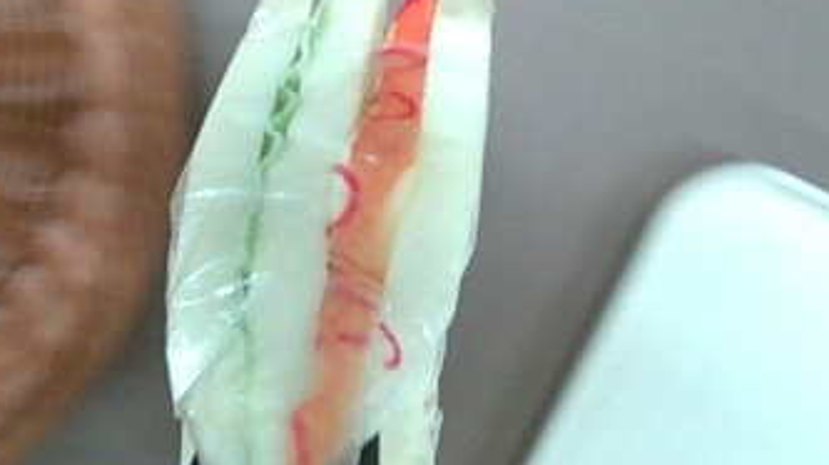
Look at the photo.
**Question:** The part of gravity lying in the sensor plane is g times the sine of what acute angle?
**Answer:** 15 deg

